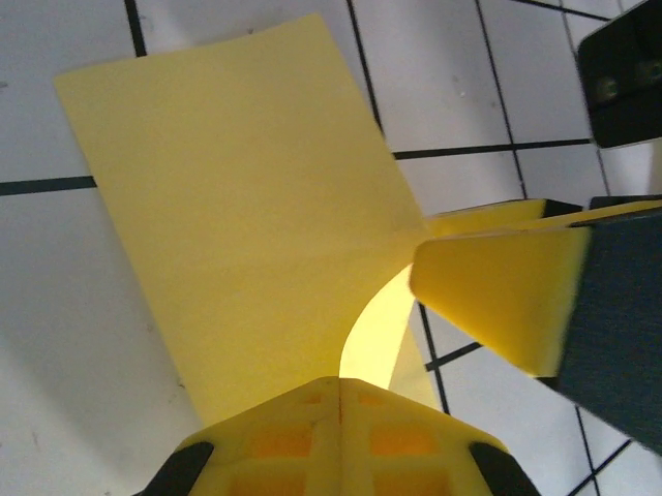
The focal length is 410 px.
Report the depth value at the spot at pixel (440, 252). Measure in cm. Somewhere near 10.3cm.
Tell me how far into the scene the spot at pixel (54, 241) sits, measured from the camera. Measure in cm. Close to 12.3cm.
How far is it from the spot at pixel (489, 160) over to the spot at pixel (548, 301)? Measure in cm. My estimate is 16.7cm.
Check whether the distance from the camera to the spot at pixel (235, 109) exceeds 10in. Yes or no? No
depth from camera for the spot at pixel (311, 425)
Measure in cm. That's 7.1cm.
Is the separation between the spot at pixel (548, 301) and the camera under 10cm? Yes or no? Yes
